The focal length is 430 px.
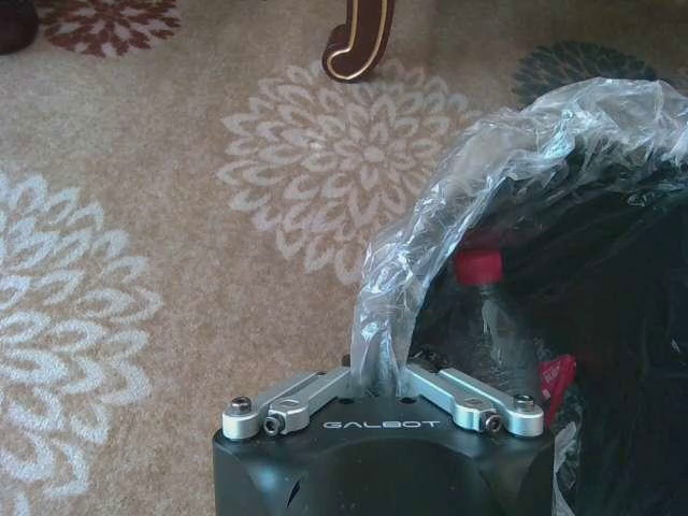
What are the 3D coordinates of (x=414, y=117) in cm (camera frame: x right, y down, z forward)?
(11.2, -23.9, 69.2)

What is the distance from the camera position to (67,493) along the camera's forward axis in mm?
404

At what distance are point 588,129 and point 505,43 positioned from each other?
0.776 meters

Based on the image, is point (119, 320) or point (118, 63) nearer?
point (119, 320)

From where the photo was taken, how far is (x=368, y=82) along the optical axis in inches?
28.11

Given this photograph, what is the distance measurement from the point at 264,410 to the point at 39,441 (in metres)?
0.423

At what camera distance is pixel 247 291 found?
1.709ft

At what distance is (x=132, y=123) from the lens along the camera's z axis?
0.607 meters

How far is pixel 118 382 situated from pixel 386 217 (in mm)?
387

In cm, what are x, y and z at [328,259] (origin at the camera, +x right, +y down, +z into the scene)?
(-2.3, -0.5, 55.6)

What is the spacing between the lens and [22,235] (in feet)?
1.673

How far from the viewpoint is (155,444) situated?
434 millimetres

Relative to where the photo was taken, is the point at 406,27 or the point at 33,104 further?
the point at 406,27

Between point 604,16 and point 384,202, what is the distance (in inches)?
29.00

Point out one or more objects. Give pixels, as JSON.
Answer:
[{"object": "clear liner", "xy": [473, 205]}, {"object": "bottle", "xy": [495, 312]}]

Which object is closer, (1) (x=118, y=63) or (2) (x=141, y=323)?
(2) (x=141, y=323)

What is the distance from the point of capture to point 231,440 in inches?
4.91

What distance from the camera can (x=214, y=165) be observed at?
1.954 ft
